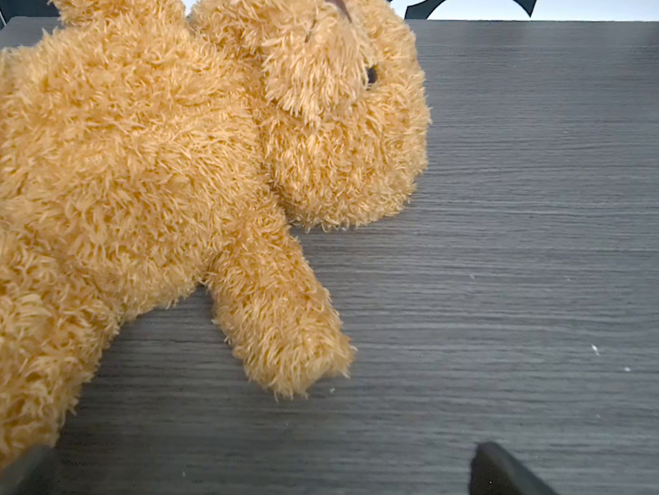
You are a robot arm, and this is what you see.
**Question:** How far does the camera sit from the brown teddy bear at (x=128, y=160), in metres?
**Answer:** 0.145 metres

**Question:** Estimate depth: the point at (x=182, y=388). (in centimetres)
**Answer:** 17.6 centimetres

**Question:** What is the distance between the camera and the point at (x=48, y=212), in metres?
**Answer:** 0.134 metres

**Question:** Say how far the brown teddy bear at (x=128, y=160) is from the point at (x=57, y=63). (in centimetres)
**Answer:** 4.3 centimetres

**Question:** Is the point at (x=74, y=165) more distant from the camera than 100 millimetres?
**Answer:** yes

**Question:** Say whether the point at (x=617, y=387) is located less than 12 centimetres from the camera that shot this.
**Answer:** no

